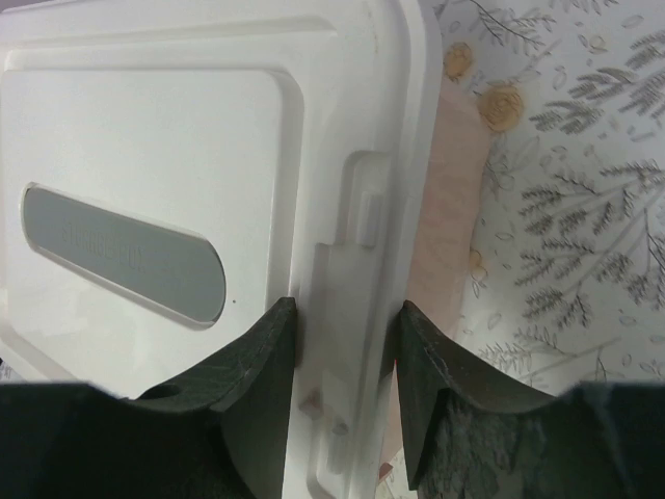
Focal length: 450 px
How far does the spot at (656,248) lie from the point of view of this shot? In centimeters, please.
21.6
Please compare the spot at (112,105) and the spot at (526,141) and say which is nearer to the camera.
spot at (112,105)
What's the camera's distance to the spot at (165,201)? In centimeters, please.
17.7
